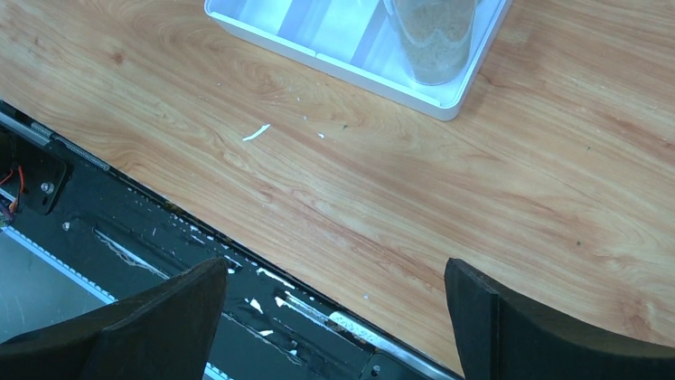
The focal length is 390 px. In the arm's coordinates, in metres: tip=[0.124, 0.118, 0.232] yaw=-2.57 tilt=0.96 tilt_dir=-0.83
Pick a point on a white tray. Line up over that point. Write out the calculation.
White tray: pixel (332, 33)
Going straight down, the gripper lands at: (400, 253)
Gap right in the picture ≈ -0.065 m
Gap up in the picture ≈ 0.218 m
Picture right, in the arm's axes = (cos(yaw), sin(yaw)) = (cos(-2.57), sin(-2.57)) = (-0.841, -0.541)
Picture up, in the arm's axes = (-sin(yaw), cos(yaw)) = (0.541, -0.841)
Move = gap right × picture right + gap up × picture up = -0.065 × (-0.841, -0.541) + 0.218 × (0.541, -0.841) = (0.173, -0.148) m
Goal = tip + move = (0.124, 0.118) + (0.173, -0.148) = (0.297, -0.030) m
Distance to move = √(0.173² + (-0.148)²) = 0.228 m
Lined up already (within 0.02 m)? 0.228 ≥ 0.02, so no
